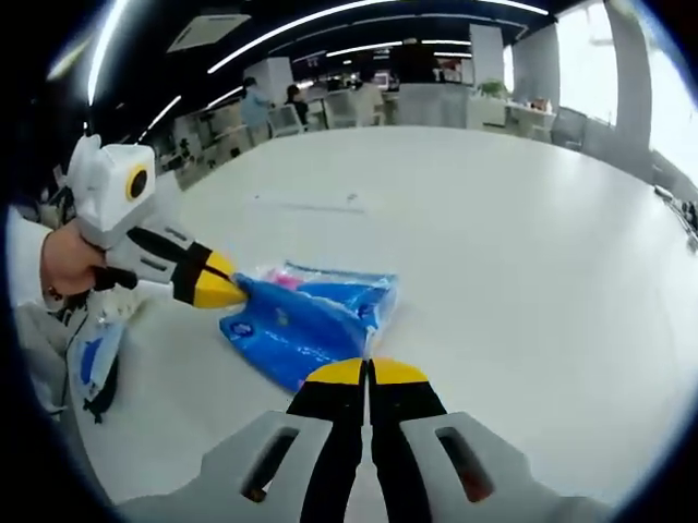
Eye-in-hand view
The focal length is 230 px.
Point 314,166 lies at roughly 0.490 metres from the camera.
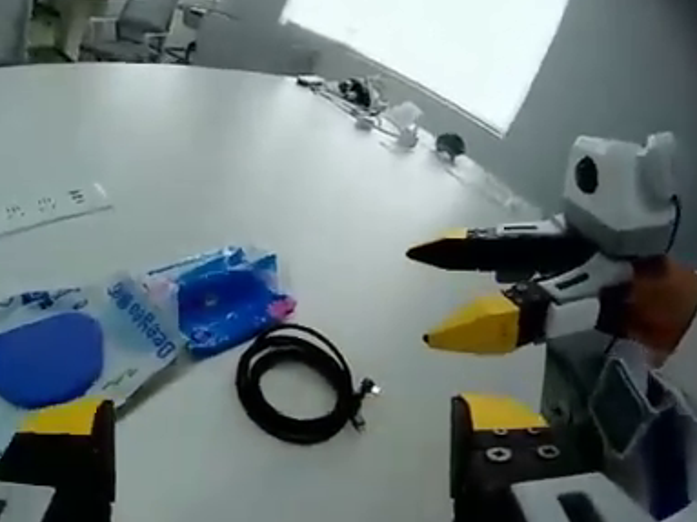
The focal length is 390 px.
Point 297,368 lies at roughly 0.346 metres from the camera.
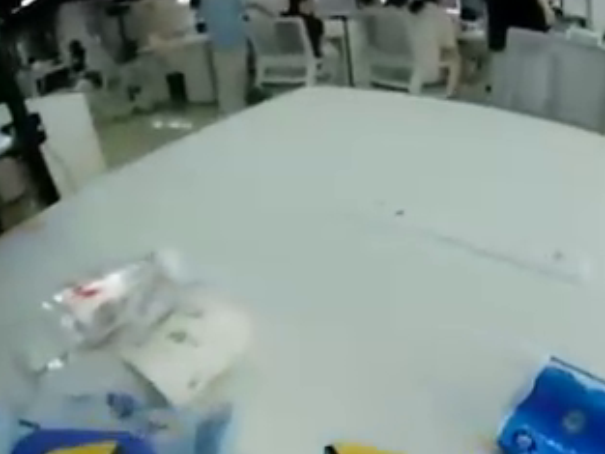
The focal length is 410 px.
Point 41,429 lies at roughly 0.213 metres from the camera.
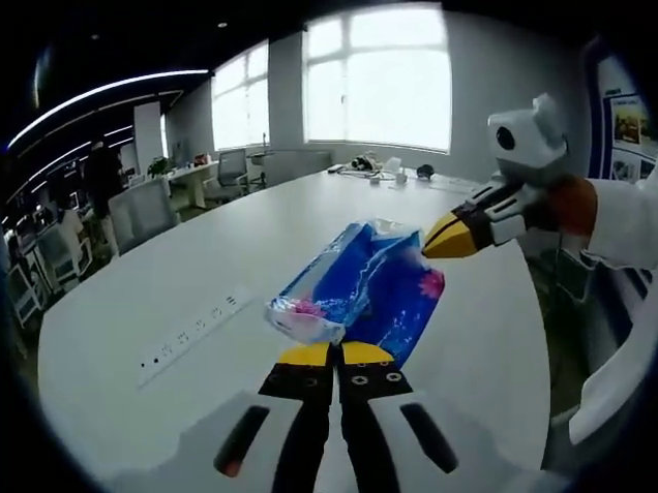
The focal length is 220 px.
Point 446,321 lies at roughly 0.323 metres from the camera.
